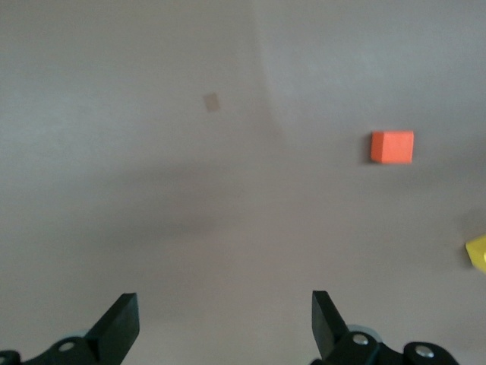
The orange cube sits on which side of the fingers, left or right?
Right.
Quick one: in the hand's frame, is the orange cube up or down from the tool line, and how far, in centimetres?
Up 9.8 centimeters.
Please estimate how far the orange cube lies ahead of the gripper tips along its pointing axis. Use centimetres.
31.8 centimeters.
